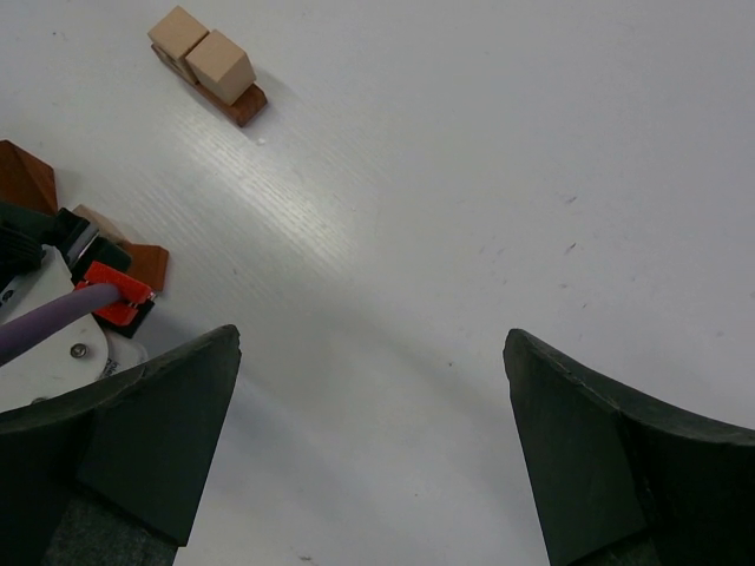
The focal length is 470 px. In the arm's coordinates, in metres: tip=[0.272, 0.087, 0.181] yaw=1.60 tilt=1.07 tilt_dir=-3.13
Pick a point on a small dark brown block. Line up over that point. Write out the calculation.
Small dark brown block: pixel (27, 177)
Going straight down, the gripper lands at: (375, 356)
Error right in the image ≈ -0.237 m
Error up in the image ≈ 0.118 m
Image right, in the arm's axes = (cos(yaw), sin(yaw)) = (cos(1.60), sin(1.60)) = (-0.029, 1.000)
Image up, in the arm's axes = (-sin(yaw), cos(yaw)) = (-1.000, -0.029)
Move = error right * image right + error up * image up = -0.237 * (-0.029, 1.000) + 0.118 * (-1.000, -0.029) = (-0.111, -0.240) m
Target = tip + move = (0.272, 0.087) + (-0.111, -0.240) = (0.161, -0.153) m
Distance to move = sqrt((-0.111)^2 + (-0.240)^2) = 0.264 m
Lined up to begin with (within 0.02 m)? 0.264 >= 0.02, so no
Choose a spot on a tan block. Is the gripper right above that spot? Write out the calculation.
Tan block: pixel (221, 65)
Going straight down, the gripper lands at: (375, 356)
Error right in the image ≈ -0.103 m
Error up in the image ≈ 0.187 m
Image right, in the arm's axes = (cos(yaw), sin(yaw)) = (cos(1.60), sin(1.60)) = (-0.029, 1.000)
Image up, in the arm's axes = (-sin(yaw), cos(yaw)) = (-1.000, -0.029)
Move = error right * image right + error up * image up = -0.103 * (-0.029, 1.000) + 0.187 * (-1.000, -0.029) = (-0.184, -0.108) m
Target = tip + move = (0.272, 0.087) + (-0.184, -0.108) = (0.088, -0.021) m
Distance to move = sqrt((-0.184)^2 + (-0.108)^2) = 0.213 m
Lined up (within 0.02 m)? 0.213 >= 0.02, so no
